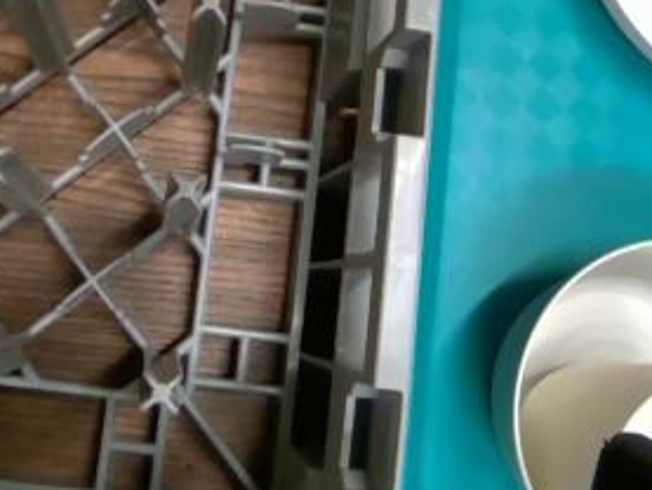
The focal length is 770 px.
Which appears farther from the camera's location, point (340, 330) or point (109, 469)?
point (109, 469)

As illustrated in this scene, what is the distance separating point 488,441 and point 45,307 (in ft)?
0.573

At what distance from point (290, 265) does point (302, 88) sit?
0.227ft

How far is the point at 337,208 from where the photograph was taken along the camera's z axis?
0.890 ft

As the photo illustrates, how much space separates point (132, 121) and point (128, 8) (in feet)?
0.145

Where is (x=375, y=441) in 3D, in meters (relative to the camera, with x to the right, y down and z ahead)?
(0.012, 0.051, 0.207)

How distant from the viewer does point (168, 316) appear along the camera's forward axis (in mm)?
279

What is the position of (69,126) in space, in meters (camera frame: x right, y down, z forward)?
(-0.097, -0.045, 0.278)

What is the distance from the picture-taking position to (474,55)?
31.7 cm

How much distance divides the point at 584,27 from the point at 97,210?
0.214 m

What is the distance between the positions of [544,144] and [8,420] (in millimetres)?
232

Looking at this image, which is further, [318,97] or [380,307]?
[318,97]

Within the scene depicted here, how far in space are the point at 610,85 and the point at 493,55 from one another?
0.052 metres

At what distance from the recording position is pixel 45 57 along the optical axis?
9.89 inches

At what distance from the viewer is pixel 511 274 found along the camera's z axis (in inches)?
12.36

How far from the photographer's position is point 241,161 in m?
0.282

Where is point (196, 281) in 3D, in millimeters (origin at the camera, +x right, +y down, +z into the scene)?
(-49, 13, 282)

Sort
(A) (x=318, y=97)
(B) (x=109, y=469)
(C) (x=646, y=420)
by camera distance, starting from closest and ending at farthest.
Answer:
1. (C) (x=646, y=420)
2. (B) (x=109, y=469)
3. (A) (x=318, y=97)

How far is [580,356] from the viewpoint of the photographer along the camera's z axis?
310 millimetres

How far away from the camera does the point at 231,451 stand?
0.904ft

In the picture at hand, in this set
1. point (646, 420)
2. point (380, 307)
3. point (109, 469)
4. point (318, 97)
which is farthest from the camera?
point (318, 97)

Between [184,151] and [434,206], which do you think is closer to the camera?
[184,151]

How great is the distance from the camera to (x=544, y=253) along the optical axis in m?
0.318
